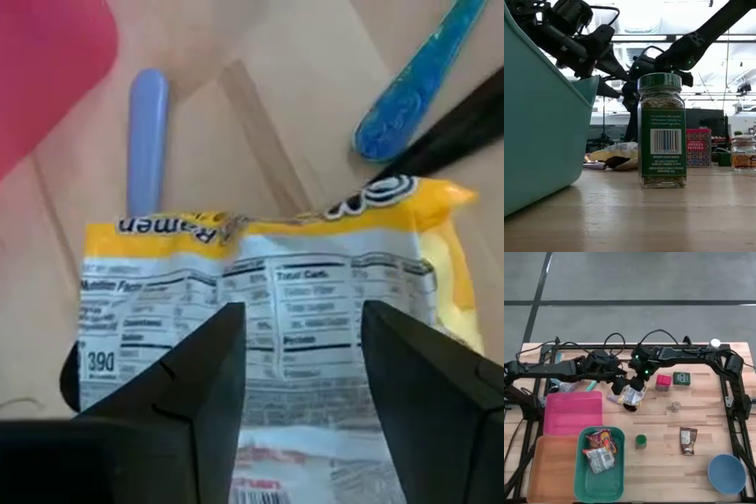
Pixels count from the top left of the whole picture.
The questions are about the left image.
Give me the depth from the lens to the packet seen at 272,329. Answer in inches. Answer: About 5.1 inches.
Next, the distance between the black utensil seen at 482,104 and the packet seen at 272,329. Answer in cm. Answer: Around 9.6 centimeters.
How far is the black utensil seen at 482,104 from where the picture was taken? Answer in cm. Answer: It's roughly 13.9 centimeters from the lens.
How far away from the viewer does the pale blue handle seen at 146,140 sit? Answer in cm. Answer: It's roughly 20.0 centimeters from the lens.
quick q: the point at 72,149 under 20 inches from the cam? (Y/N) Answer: Y.
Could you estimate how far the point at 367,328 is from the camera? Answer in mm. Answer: I'd estimate 111 millimeters.
